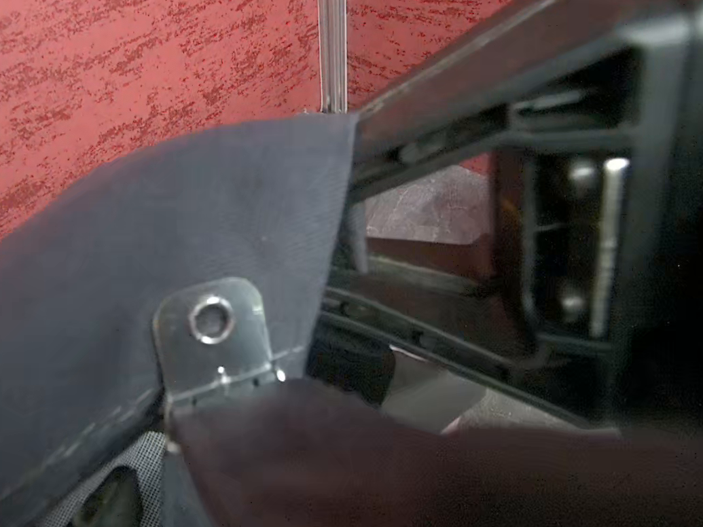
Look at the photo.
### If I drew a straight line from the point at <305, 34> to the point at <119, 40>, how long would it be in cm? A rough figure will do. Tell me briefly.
32 cm or so.

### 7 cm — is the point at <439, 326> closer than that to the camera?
No

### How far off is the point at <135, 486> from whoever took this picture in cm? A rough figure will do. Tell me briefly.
That's 8 cm.

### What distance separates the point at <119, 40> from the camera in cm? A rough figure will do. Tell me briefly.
Its depth is about 45 cm.

